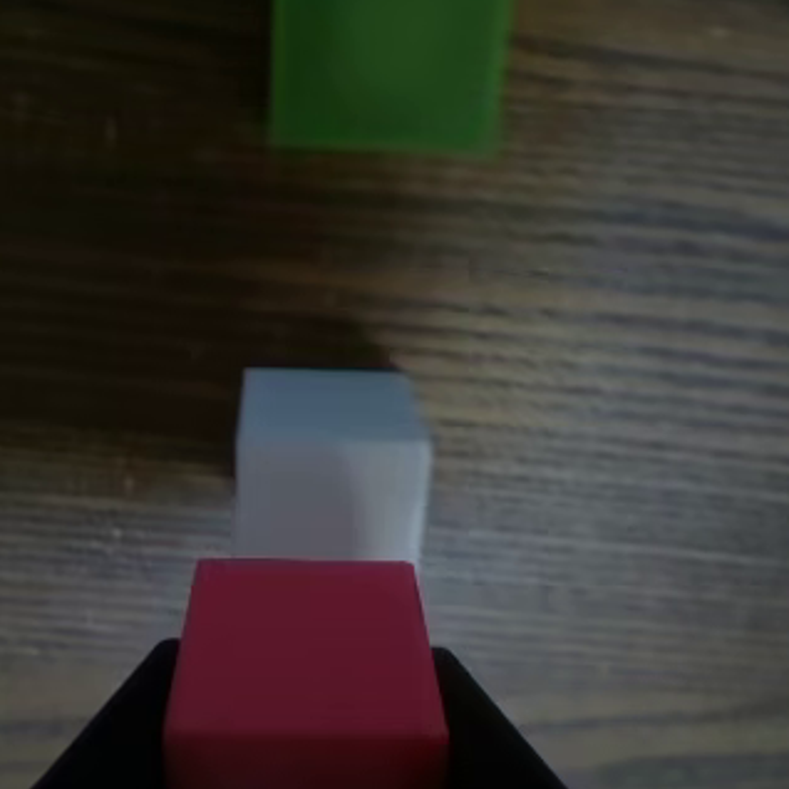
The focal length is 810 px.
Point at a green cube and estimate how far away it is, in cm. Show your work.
Pixel: (390, 43)
Edges: (270, 47), (503, 52)
Apparent size = √((503 - 270)² + (52 - 47)²) = 233 px
True size ≈ 2.5 cm
Distance from the camera = focal length · true size / apparent size = 810 · 2.5 / 233 = 8.7 cm
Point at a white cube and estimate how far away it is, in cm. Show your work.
Pixel: (331, 457)
Edges: (238, 462), (431, 470)
Apparent size = √((431 - 238)² + (470 - 462)²) = 193 px
True size ≈ 2.5 cm
Distance from the camera = focal length · true size / apparent size = 810 · 2.5 / 193 = 10.5 cm
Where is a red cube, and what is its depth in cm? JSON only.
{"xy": [308, 678], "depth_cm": 7.7}
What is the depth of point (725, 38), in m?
0.111
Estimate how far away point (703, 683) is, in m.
0.155
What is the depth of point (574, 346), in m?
0.128
